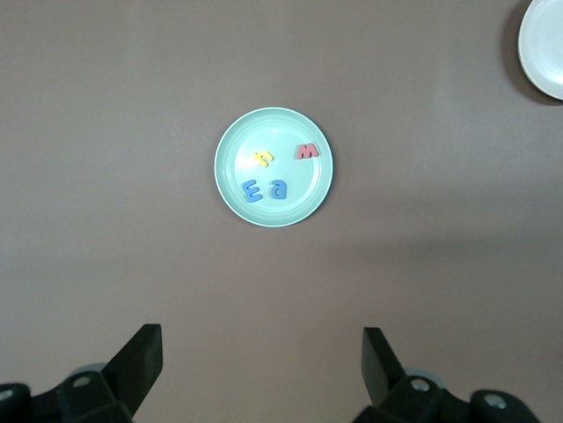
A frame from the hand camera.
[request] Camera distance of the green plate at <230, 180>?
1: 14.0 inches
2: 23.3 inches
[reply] 2
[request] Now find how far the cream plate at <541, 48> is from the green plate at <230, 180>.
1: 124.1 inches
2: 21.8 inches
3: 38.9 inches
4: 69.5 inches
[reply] 2
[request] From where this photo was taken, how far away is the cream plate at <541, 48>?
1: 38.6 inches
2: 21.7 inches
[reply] 2
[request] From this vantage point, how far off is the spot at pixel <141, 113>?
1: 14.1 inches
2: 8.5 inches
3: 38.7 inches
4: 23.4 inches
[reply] 4
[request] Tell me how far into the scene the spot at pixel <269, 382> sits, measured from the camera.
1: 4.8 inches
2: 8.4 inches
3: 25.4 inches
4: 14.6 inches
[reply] 3
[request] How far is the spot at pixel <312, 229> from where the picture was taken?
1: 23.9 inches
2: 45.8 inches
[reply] 1
